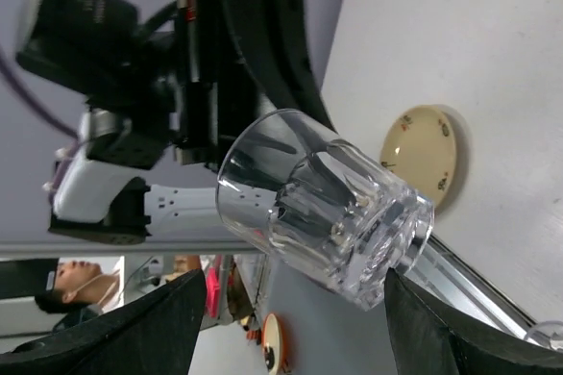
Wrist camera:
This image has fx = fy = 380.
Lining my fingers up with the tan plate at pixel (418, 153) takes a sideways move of 155mm to the right.
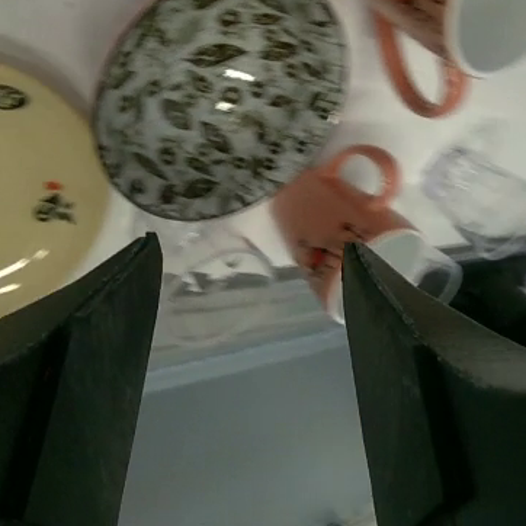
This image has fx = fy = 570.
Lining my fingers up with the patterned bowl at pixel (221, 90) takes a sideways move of 22mm to the left.
